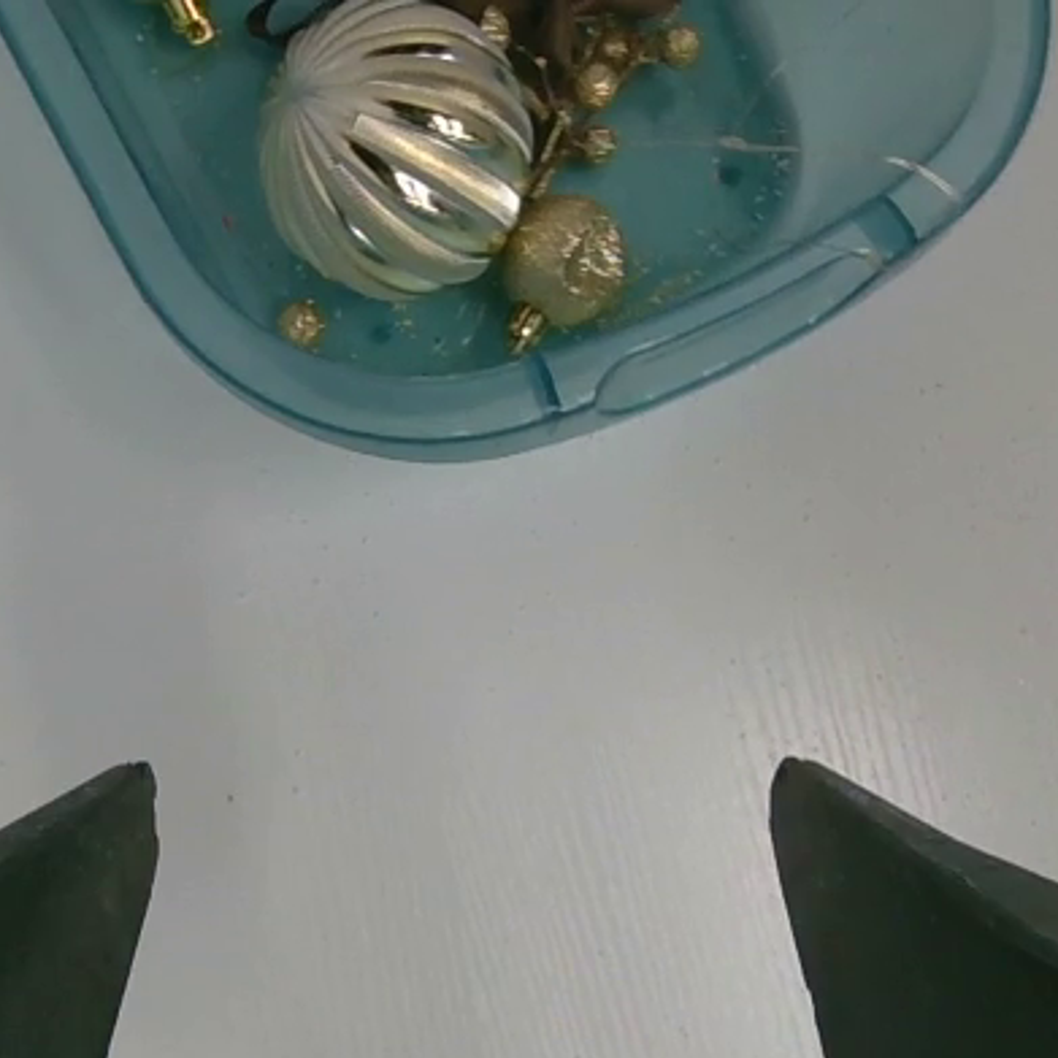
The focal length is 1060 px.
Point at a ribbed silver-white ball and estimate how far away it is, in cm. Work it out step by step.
Position in the image: (399, 150)
Edges: (261, 151), (531, 151)
Size in the image = 531 - 261 = 270 px
Real size ≈ 7.3 cm
Depth = focal length · real size / size in the image = 1060 · 7.3 / 270 = 28.7 cm
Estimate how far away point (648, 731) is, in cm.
32.8
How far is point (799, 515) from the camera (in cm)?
33.8
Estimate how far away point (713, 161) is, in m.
0.342
